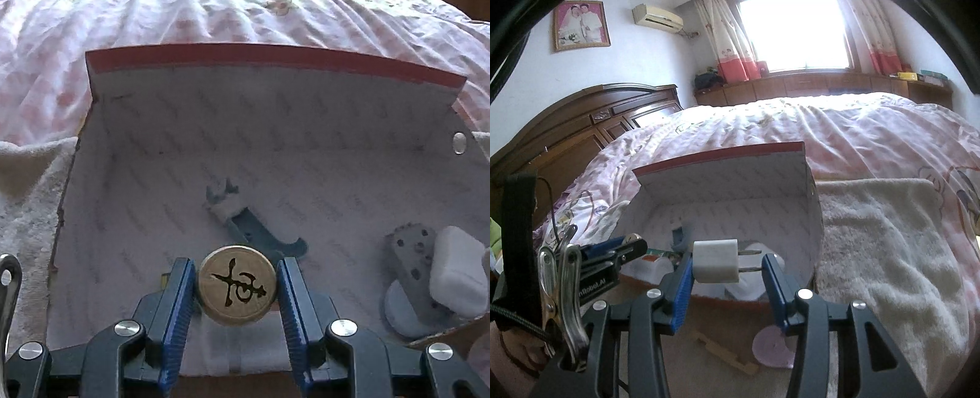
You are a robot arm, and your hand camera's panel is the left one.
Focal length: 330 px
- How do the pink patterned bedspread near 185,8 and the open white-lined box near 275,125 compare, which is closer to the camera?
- the open white-lined box
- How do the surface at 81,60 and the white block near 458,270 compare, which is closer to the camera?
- the white block near 458,270
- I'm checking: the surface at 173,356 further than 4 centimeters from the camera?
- yes
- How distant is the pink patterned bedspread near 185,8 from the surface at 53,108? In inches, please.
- 9.0 inches
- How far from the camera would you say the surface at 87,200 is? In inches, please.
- 6.9 inches
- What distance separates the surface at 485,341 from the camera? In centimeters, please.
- 16.5 centimeters
